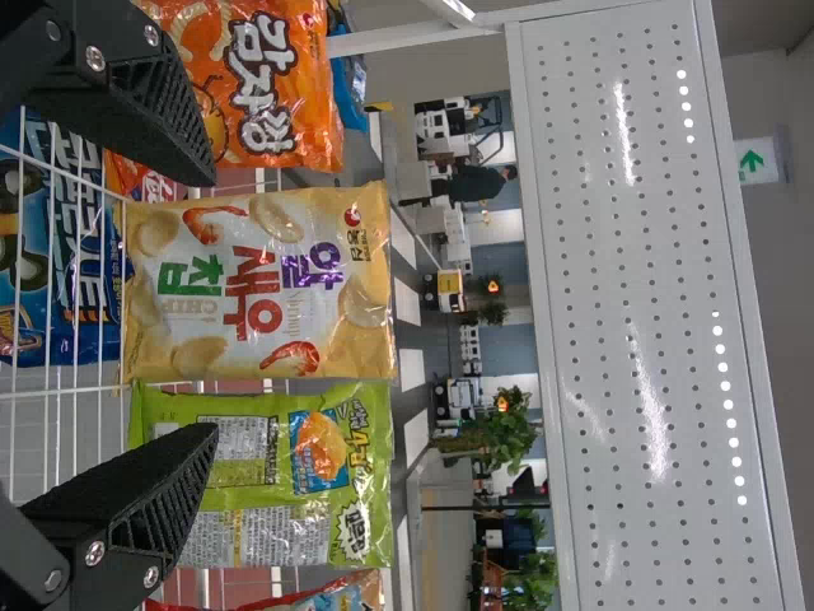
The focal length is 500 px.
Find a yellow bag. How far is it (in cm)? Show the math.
Location: (261, 284)
Edges: (127, 284), (389, 279)
Size in the image = √((389 − 127)² + (284 − 279)²) = 262 px
Physical size ≈ 22.1 cm
Depth = focal length × physical size / size in the image = 500 × 22.1 / 262 = 42.2 cm
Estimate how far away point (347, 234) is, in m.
0.452
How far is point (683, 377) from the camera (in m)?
0.437
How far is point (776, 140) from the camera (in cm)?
239.0
